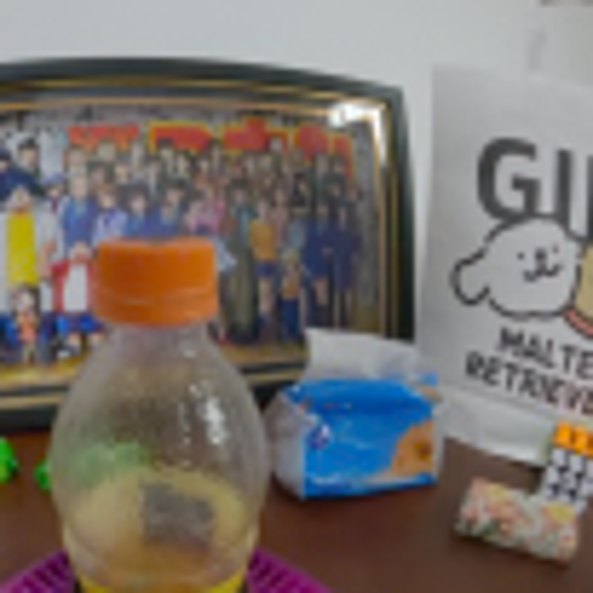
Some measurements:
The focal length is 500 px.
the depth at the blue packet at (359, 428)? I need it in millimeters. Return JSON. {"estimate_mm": 375}
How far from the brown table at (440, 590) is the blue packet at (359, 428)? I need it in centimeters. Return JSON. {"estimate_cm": 14.0}
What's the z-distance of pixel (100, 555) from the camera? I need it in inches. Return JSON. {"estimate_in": 3.4}
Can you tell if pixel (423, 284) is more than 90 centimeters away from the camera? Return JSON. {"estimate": false}
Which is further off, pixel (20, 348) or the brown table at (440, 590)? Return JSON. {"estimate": "pixel (20, 348)"}
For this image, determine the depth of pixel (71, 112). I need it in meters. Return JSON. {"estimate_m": 0.427}
